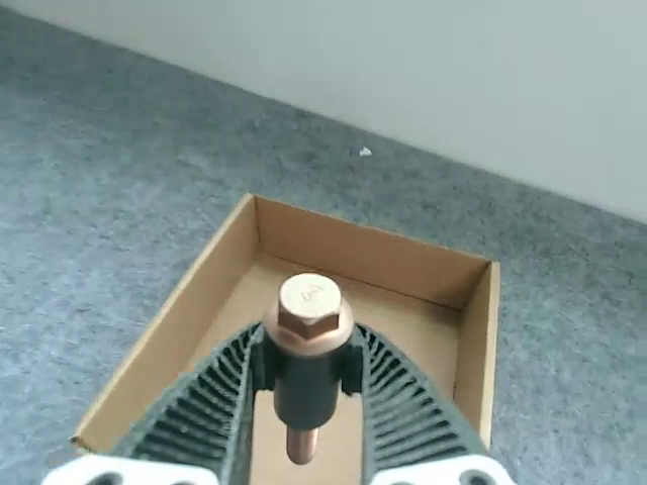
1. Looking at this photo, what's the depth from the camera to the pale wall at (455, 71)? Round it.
34 cm
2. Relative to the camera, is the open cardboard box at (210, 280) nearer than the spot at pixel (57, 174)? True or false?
true
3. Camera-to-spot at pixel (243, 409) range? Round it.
9 cm
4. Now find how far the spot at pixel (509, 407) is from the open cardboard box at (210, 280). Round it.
17 cm
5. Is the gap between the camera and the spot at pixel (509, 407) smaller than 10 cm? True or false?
false
